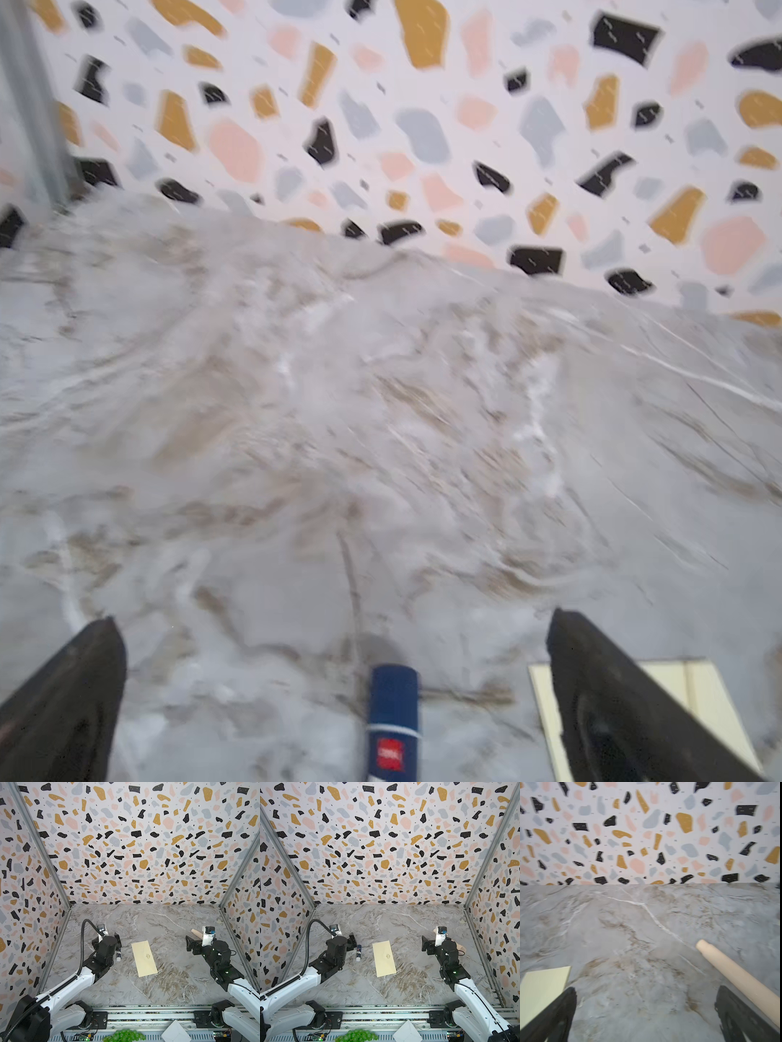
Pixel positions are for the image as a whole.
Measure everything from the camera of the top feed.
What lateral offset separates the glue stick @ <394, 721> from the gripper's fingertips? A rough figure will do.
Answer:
About 1 in right.
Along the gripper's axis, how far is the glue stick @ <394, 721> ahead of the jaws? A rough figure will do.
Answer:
3 in along the approach axis.
